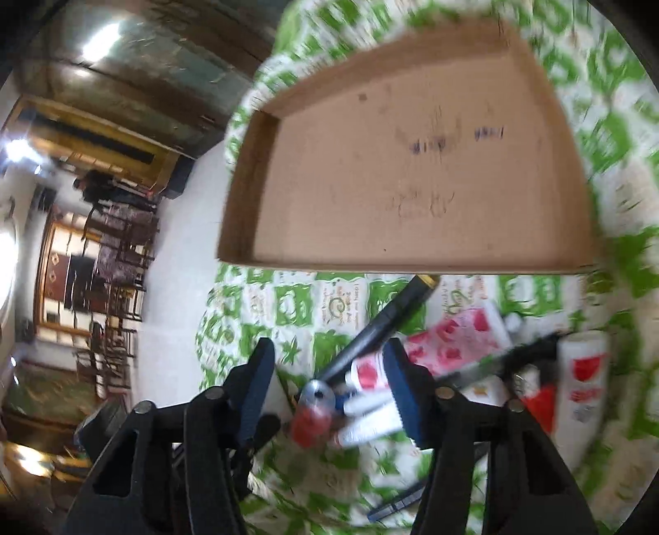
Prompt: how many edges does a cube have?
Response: a cube has twelve edges.

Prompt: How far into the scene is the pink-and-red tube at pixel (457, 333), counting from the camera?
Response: 5.4 in

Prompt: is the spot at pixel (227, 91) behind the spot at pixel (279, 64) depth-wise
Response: Yes

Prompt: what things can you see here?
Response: there's a shallow cardboard box, a pile of pens and tubes, a patterned cloth, dark gripper fingers, and some chairs and a person in the background.

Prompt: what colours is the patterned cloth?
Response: green and white

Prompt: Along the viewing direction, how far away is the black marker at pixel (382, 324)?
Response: 6.3 in

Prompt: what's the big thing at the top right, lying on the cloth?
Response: an open cardboard box

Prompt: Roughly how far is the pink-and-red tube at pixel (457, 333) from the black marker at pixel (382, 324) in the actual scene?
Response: 1.9 in

